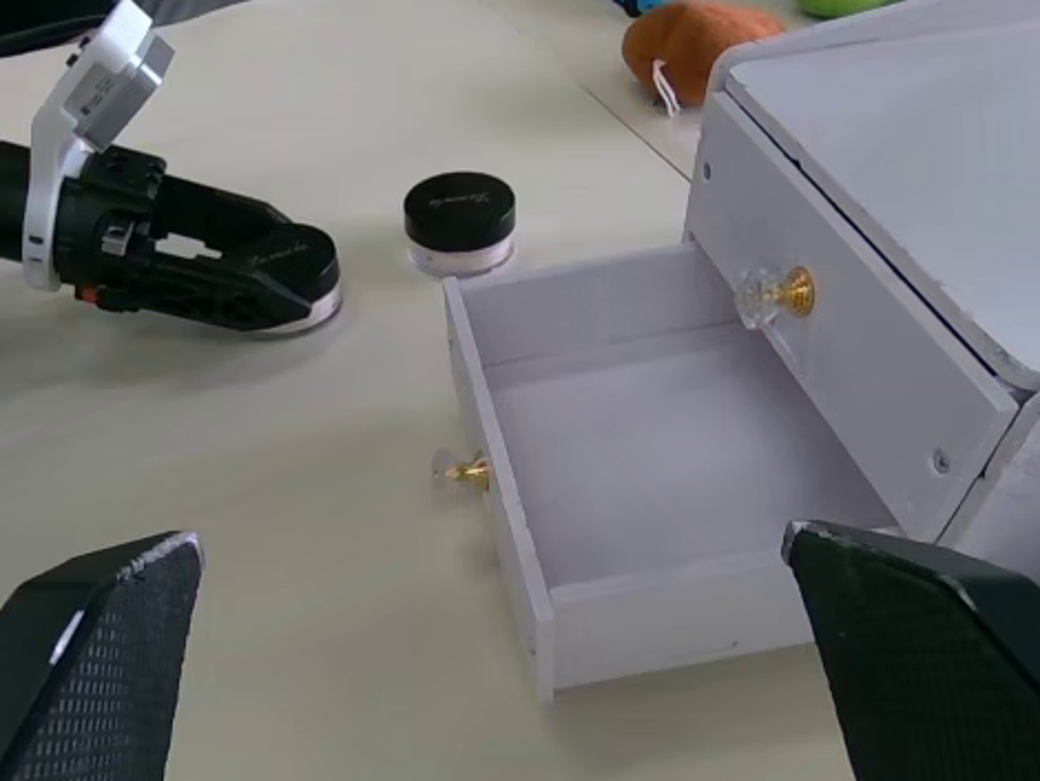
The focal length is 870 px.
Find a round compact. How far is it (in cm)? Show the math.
Location: (463, 209)
Edge pixels: (406, 225), (514, 225)
Apparent span = 514 - 406 = 108 px
True span ≈ 5.1 cm
Distance from the camera = focal length · true span / apparent span = 870 · 5.1 / 108 = 41.1 cm
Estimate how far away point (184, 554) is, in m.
0.101
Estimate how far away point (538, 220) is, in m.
0.439
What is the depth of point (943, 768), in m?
0.074
